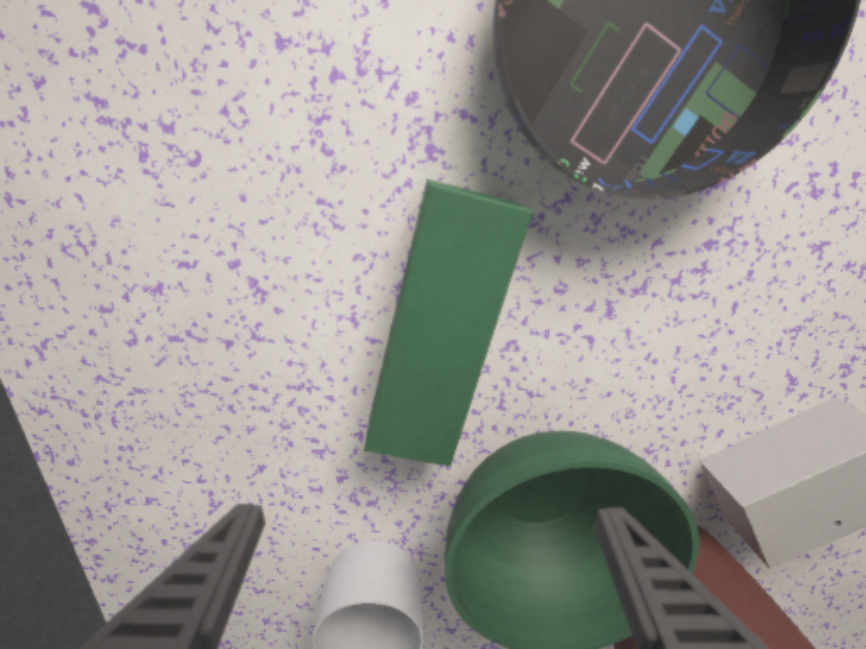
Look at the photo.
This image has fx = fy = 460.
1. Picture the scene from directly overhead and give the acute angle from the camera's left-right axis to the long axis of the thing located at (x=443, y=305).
~76°.
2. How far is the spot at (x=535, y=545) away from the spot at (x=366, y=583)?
~8.4 cm.
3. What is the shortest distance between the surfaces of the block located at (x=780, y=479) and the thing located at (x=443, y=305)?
~12.7 cm.
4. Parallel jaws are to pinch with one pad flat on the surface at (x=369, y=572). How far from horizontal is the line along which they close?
~2°.
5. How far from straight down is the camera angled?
~21°.
